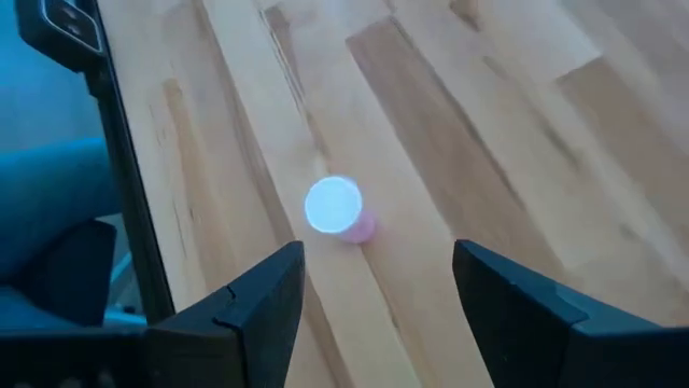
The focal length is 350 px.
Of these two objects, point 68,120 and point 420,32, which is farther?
point 68,120

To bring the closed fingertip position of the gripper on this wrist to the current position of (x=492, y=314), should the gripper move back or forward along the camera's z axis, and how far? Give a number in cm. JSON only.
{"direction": "back", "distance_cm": 2.6}

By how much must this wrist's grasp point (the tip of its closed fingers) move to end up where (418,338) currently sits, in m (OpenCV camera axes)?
(0.027, 0.063, 0.089)

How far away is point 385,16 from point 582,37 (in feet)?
0.422

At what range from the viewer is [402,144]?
226 mm

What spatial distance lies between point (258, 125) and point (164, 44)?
12.4 centimetres

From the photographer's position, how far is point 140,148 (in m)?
0.270

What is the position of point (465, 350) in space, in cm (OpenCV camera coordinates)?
(6.3, 8.6, 19.2)

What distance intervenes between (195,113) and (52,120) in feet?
5.214

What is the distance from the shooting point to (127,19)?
12.10 inches

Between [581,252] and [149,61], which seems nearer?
[581,252]

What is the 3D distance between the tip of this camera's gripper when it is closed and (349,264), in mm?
110

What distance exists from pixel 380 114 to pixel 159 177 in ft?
0.556

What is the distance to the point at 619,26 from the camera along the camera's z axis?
214mm

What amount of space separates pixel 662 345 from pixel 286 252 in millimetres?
76

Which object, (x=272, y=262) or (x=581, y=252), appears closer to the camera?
(x=272, y=262)

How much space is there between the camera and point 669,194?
7.41 inches

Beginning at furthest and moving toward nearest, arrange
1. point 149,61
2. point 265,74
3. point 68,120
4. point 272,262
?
point 68,120 → point 149,61 → point 265,74 → point 272,262

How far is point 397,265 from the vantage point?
0.210 meters

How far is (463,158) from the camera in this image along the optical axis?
0.216m

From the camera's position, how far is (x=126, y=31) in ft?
0.997

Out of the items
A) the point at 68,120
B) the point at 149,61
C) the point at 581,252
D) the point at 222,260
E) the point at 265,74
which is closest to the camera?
the point at 581,252

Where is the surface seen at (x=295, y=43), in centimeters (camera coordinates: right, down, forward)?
(-4.2, -11.4, 26.2)

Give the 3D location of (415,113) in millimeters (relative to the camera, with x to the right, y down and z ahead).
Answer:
(42, -53, 229)

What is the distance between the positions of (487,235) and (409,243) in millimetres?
45

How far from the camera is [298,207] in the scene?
0.758ft

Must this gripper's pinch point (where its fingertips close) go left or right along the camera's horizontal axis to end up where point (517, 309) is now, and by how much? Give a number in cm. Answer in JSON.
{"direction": "right", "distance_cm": 2.4}
